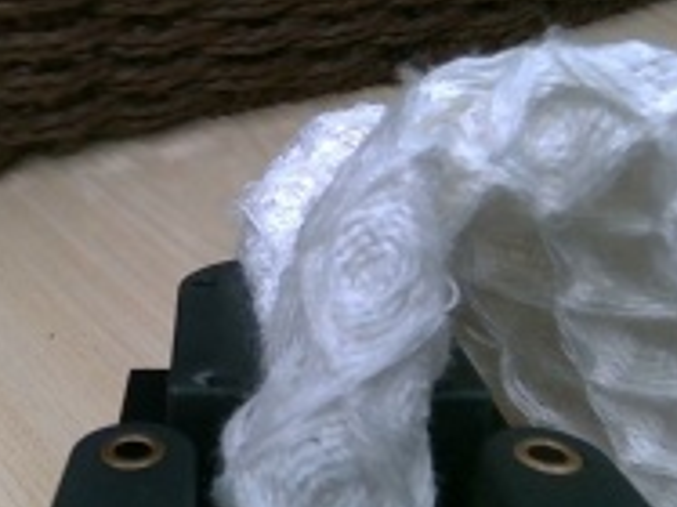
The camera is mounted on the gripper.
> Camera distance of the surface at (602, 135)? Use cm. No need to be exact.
Approximately 8 centimetres.
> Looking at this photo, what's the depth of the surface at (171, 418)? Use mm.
Somewhere near 81 millimetres.
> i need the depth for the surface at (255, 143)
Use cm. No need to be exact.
I'd say 21 centimetres.
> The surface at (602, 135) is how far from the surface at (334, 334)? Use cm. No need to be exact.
Straight line: 3 centimetres.
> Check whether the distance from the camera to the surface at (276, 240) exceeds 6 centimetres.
yep
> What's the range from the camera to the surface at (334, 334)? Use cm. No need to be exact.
7 centimetres or so.
